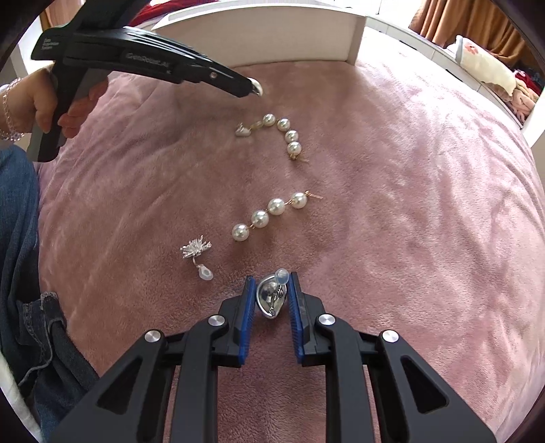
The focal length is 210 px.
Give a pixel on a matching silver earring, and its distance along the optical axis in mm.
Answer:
(270, 298), 108 mm

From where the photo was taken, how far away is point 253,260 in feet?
0.434

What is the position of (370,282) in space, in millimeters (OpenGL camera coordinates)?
(61, -35, -117)

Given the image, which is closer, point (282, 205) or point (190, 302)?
point (190, 302)

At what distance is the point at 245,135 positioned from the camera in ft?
0.567

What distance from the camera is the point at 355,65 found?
0.243 metres

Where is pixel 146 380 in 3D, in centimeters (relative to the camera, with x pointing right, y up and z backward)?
(-3.6, -4.4, -3.9)

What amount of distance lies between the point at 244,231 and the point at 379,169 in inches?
4.80

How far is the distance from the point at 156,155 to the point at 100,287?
4.97 inches

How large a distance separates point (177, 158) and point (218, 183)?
51 millimetres

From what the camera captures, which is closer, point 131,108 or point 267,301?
point 267,301

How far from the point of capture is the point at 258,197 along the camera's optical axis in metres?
0.149

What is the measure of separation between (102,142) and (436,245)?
35.6cm

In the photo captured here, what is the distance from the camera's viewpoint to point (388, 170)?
15.4 centimetres

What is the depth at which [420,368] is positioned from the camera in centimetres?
4.4

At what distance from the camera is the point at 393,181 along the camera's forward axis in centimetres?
15.0

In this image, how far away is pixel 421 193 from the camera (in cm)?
14.4

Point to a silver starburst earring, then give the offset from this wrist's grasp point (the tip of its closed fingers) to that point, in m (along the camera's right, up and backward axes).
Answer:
(196, 250), offset (-0.052, 0.021, -0.002)
